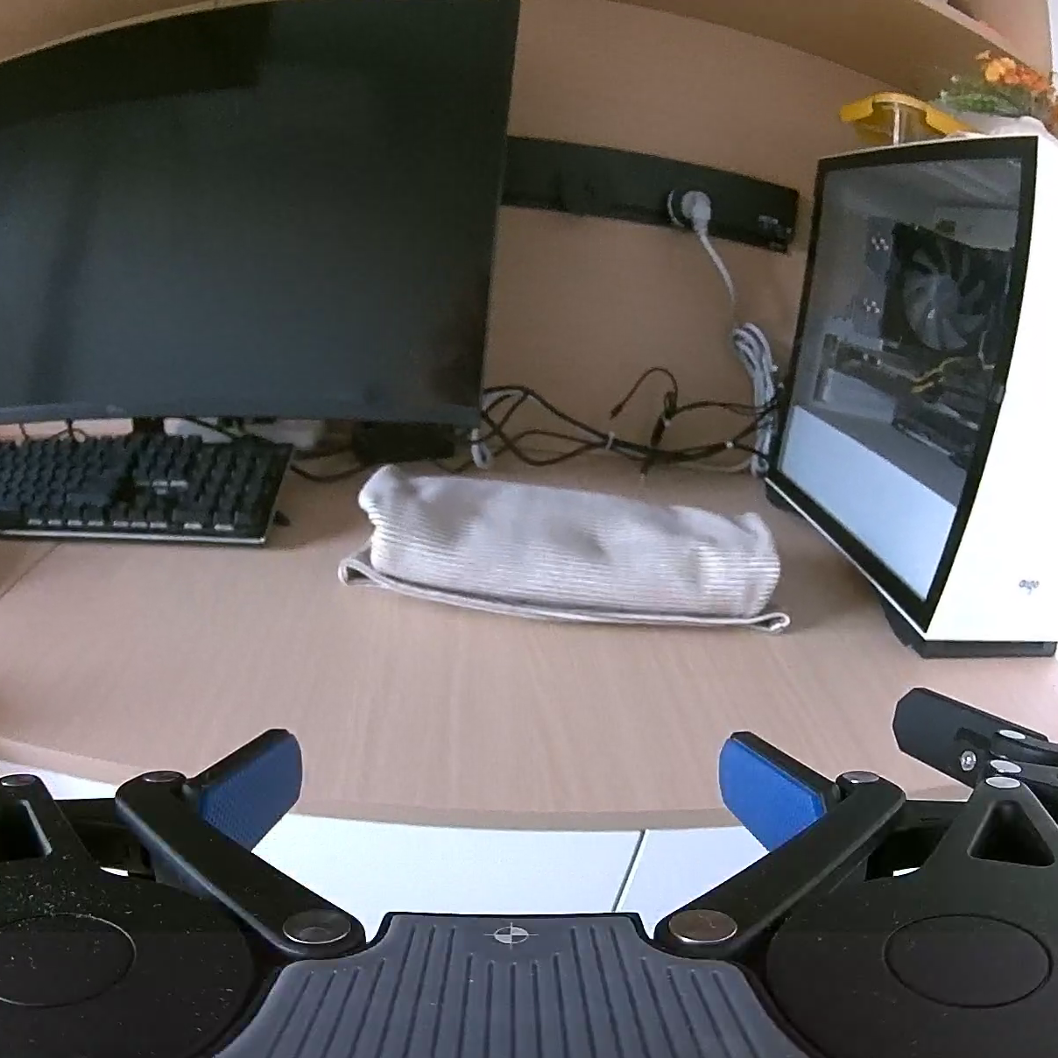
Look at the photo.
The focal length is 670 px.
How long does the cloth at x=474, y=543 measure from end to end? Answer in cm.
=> Roughly 27.8 centimetres
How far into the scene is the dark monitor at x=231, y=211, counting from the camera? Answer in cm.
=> Roughly 47.1 centimetres
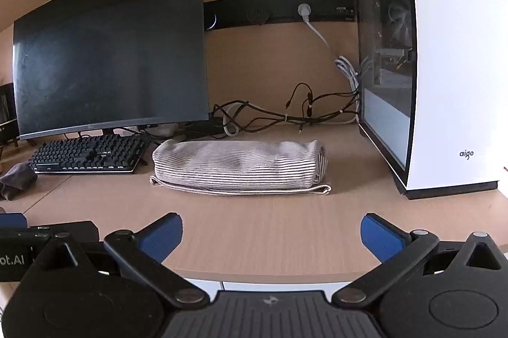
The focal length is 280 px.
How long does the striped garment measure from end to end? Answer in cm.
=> Roughly 29.5 centimetres
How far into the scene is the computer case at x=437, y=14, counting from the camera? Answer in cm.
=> Roughly 29.6 centimetres
